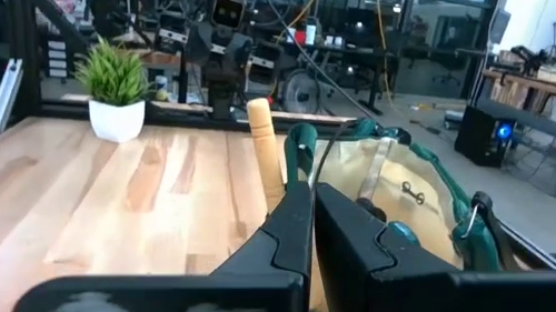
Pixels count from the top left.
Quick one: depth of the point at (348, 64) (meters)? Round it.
approximately 4.83 m

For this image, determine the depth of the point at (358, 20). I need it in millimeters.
approximately 4648 mm

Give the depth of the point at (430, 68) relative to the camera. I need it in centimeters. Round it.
approximately 491 cm

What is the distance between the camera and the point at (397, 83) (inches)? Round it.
approximately 196 in

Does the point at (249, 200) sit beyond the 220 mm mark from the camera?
yes

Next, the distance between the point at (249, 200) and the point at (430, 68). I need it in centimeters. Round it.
approximately 506 cm

